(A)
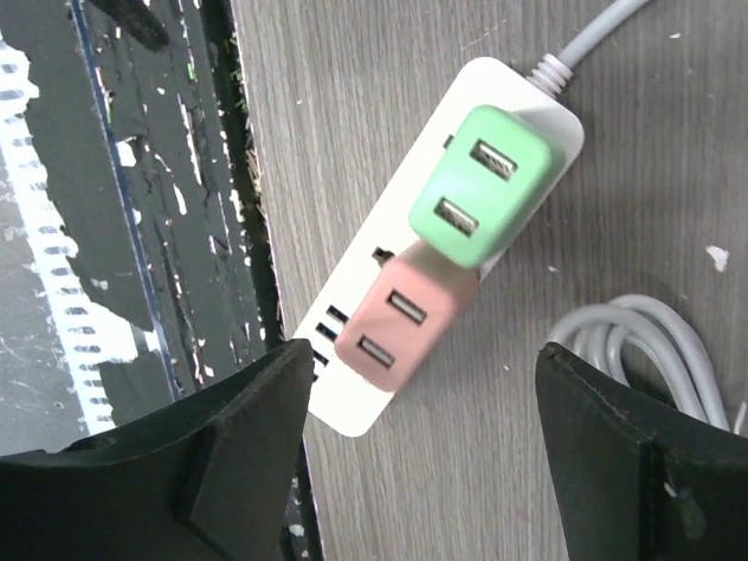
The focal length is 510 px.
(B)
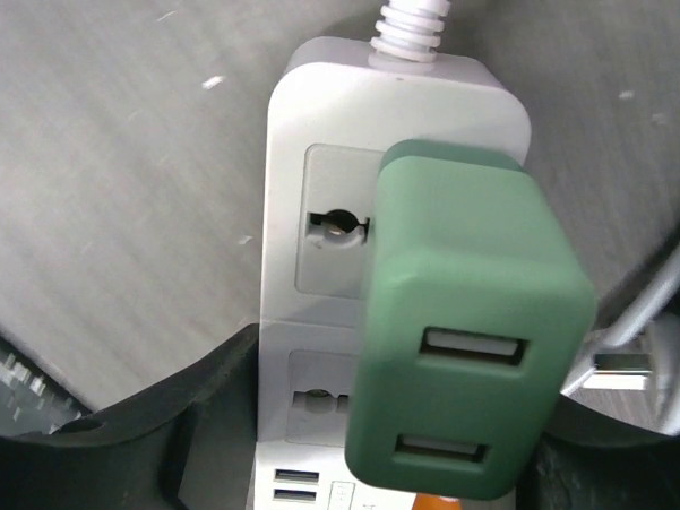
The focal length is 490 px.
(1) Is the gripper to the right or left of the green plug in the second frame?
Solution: left
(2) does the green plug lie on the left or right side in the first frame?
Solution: right
